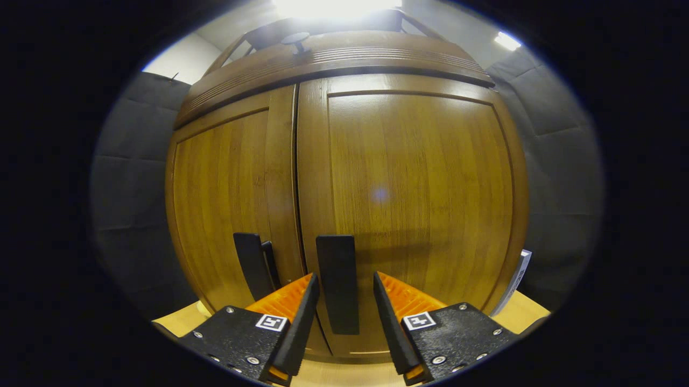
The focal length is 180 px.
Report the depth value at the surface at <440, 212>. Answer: Roughly 14 cm from the viewpoint.
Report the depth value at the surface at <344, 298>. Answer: Roughly 13 cm from the viewpoint.
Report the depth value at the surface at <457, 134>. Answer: Roughly 14 cm from the viewpoint.
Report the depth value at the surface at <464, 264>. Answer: Roughly 14 cm from the viewpoint.
